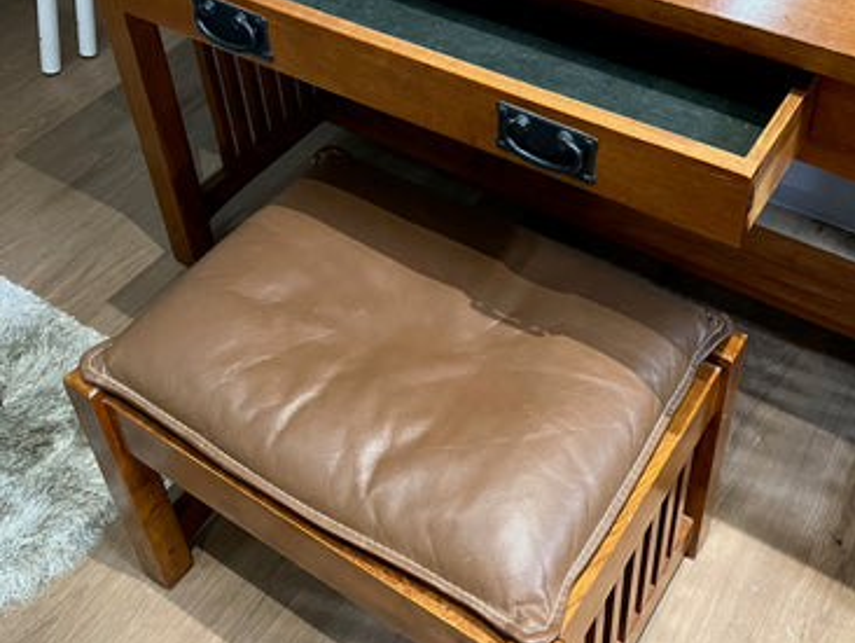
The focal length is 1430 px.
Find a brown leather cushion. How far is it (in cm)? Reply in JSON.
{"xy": [419, 382], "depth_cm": 122.8}
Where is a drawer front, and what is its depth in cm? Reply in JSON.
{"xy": [463, 92], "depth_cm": 122.8}
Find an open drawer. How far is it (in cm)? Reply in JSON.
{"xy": [470, 59], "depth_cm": 130.2}
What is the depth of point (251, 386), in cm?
123.1
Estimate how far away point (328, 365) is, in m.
1.246
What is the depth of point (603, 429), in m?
1.195
